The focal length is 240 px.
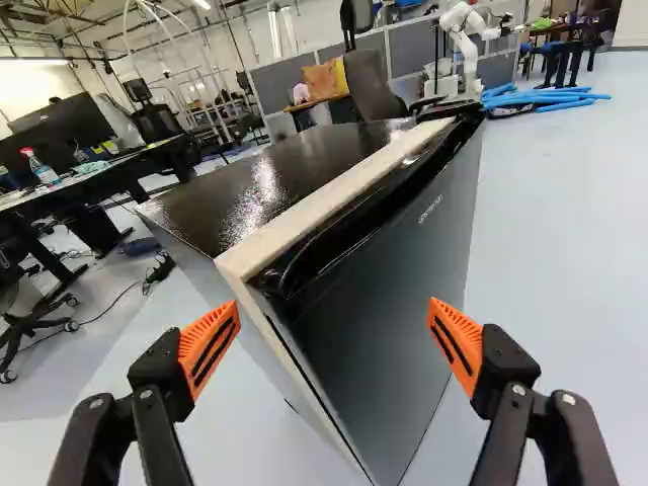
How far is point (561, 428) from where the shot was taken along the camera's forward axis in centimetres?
9.3

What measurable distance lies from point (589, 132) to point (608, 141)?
0.910ft

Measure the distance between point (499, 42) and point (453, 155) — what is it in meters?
4.03

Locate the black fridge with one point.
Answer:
[385, 304]

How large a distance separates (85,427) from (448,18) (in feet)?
10.97

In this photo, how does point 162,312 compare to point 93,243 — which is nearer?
point 162,312

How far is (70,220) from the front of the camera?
7.058 feet

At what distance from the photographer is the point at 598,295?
0.91 metres

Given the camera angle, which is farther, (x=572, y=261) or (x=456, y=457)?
(x=572, y=261)

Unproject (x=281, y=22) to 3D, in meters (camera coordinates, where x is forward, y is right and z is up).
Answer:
(2.971, -0.650, 2.897)

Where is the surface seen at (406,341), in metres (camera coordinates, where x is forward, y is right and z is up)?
(0.377, 0.113, -0.138)

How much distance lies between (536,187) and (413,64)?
2613 mm

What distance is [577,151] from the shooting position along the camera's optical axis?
186.4 cm

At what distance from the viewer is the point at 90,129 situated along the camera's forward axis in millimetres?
1381

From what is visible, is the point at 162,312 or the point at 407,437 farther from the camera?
the point at 162,312

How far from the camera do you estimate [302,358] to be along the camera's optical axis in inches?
8.41

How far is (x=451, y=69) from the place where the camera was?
9.158 ft

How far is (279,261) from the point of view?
0.19 metres
